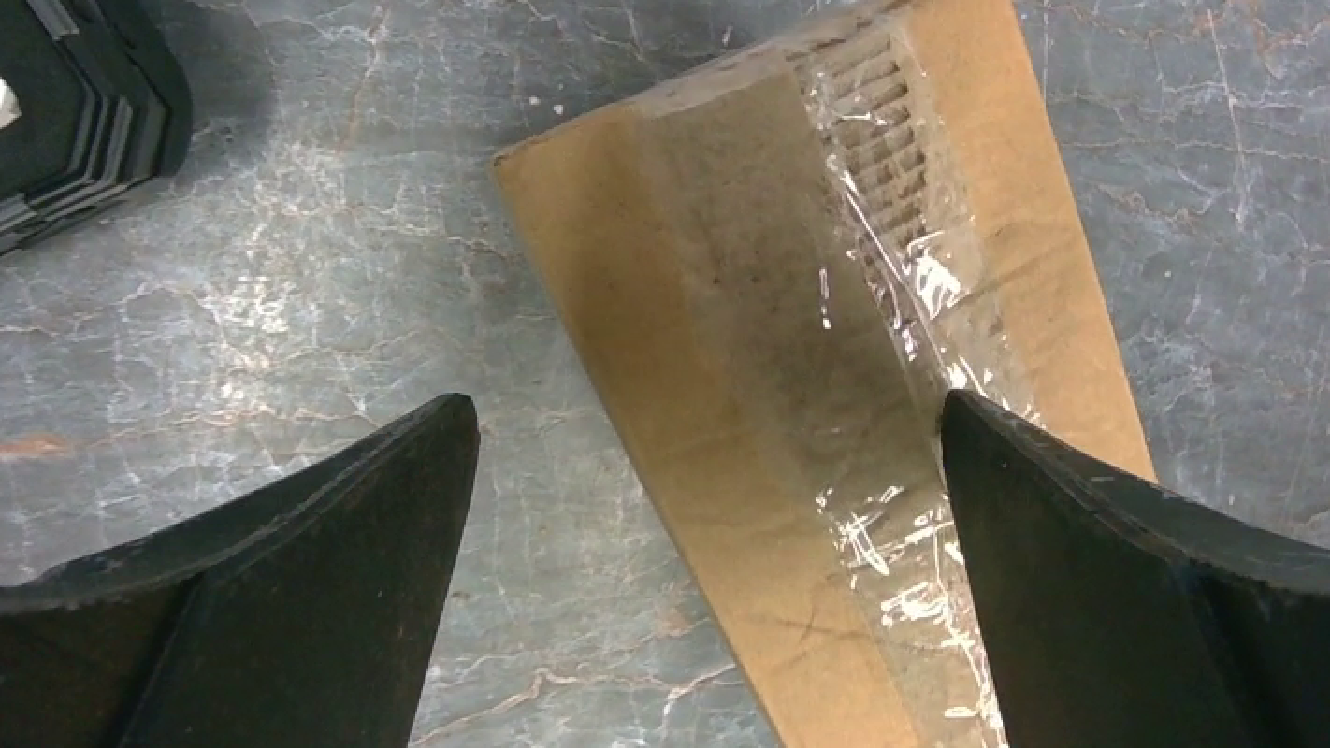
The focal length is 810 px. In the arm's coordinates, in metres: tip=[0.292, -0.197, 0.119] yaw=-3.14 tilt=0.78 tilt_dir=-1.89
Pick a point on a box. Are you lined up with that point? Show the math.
Box: at (799, 227)
Where the gripper would land if lowered straight down: (705, 413)
Error right in the picture ~ 0.014 m
Error up in the picture ~ 0.034 m
Picture right, in the arm's axes = (cos(yaw), sin(yaw)) = (cos(-3.14), sin(-3.14)) = (-1.000, -0.002)
Picture up, in the arm's axes = (-sin(yaw), cos(yaw)) = (0.002, -1.000)
Move = error right * picture right + error up * picture up = 0.014 * (-1.000, -0.002) + 0.034 * (0.002, -1.000) = (-0.014, -0.034) m
Target = tip + move = (0.292, -0.197) + (-0.014, -0.034) = (0.278, -0.231) m
Distance to move = sqrt((-0.014)**2 + (-0.034)**2) = 0.037 m
Lined up (within 0.02 m)? 0.037 >= 0.02, so no
